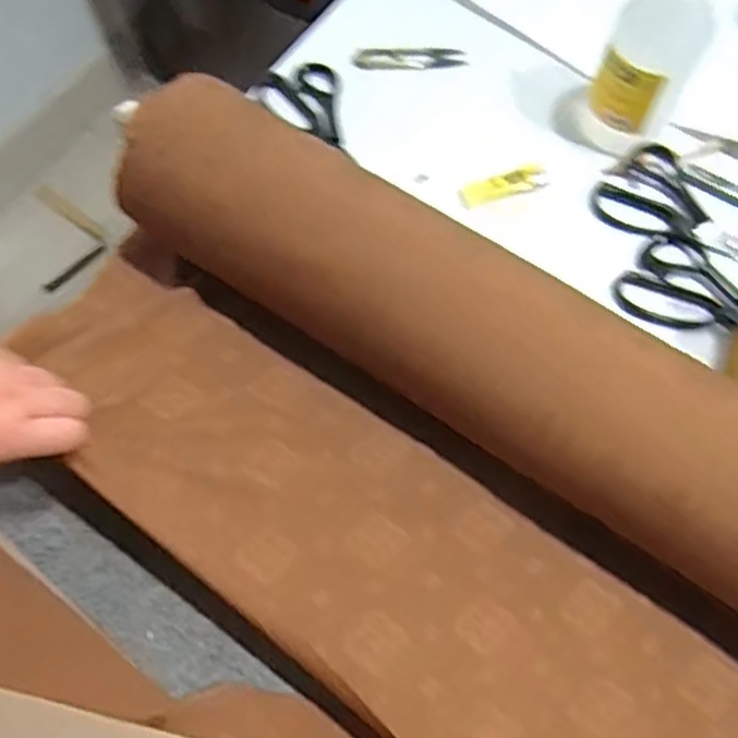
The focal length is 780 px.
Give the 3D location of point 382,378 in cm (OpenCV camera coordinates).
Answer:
(0.9, 0.7, 52.8)

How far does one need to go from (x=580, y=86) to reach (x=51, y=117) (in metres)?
1.093

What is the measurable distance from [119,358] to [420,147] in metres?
0.314

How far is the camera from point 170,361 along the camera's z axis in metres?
0.579

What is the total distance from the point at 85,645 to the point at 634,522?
36.1cm

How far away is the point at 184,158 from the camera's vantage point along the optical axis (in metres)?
0.537

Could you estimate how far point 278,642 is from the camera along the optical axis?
19.76 inches

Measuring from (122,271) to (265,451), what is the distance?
0.641 ft

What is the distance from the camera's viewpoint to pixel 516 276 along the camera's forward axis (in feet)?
1.645

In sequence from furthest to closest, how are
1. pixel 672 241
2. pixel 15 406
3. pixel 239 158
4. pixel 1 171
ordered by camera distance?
pixel 1 171
pixel 672 241
pixel 239 158
pixel 15 406

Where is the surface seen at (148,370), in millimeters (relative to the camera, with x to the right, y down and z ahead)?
(-161, 1, 571)

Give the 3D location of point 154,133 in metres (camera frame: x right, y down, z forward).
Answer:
(-0.152, -0.166, 0.551)

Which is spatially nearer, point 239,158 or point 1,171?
point 239,158

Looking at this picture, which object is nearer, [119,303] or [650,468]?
[650,468]

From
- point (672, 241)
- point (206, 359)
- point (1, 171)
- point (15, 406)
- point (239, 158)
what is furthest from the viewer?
point (1, 171)

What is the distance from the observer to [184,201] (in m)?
0.539

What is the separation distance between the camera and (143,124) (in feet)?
1.822

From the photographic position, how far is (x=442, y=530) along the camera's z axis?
0.538m

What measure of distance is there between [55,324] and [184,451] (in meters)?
0.145

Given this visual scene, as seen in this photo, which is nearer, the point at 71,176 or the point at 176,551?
the point at 176,551

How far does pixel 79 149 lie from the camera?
4.943 feet

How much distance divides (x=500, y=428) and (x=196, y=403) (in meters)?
0.221

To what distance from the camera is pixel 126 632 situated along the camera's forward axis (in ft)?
1.748
